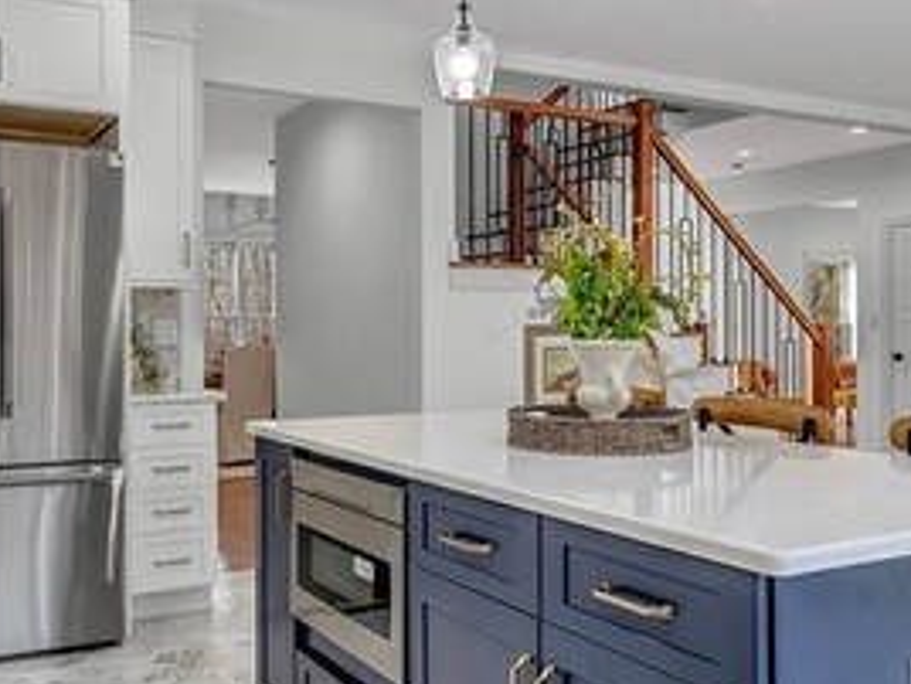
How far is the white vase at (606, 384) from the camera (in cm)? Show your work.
Opposite edges: (605, 339), (605, 419)
True span ≈ 18.1 cm
Span in the image = 419 − 339 = 80 px
Focal length ≈ 1030 px
Depth = focal length × true span ÷ span in the image = 1030 × 18.1 ÷ 80 = 233.0 cm
